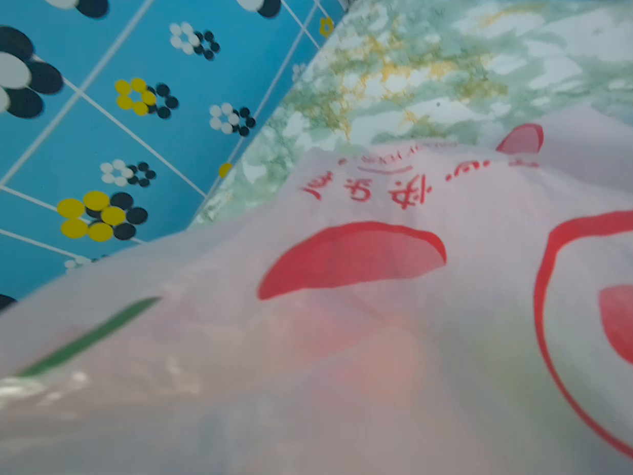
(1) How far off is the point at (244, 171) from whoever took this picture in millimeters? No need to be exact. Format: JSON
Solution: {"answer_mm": 558}
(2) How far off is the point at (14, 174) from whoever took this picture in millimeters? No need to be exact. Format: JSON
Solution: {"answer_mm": 548}
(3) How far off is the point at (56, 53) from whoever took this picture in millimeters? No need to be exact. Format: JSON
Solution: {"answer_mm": 517}
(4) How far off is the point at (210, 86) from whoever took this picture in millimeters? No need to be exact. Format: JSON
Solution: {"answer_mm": 606}
